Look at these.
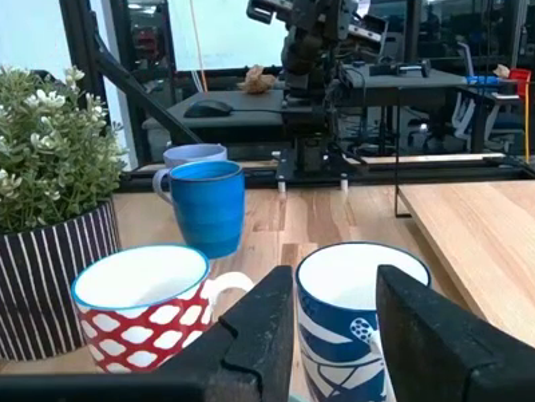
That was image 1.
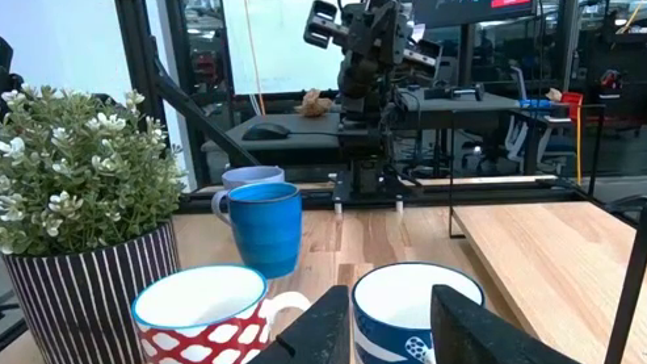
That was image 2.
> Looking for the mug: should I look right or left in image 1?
left
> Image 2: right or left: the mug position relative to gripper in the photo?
left
